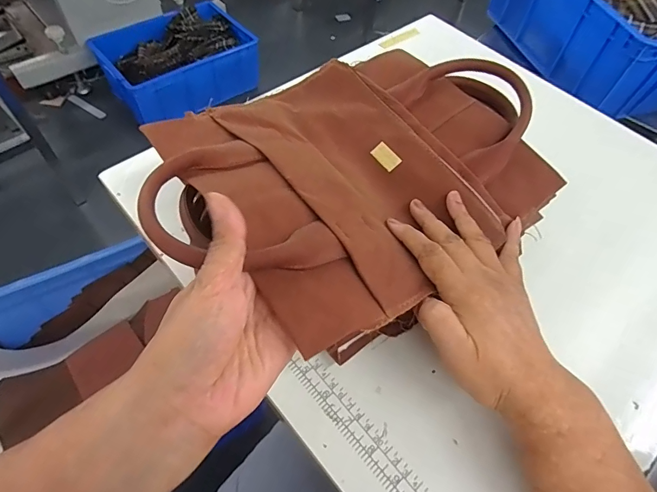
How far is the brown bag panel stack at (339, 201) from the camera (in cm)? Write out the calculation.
Edges: (143, 230), (532, 96)
Real span ≈ 35.6 cm
Span in the image = √((532 − 143)² + (230 − 96)²) = 411 px
Focal length ≈ 410 px
Distance from the camera = focal length × real span / span in the image = 410 × 35.6 / 411 = 35.5 cm
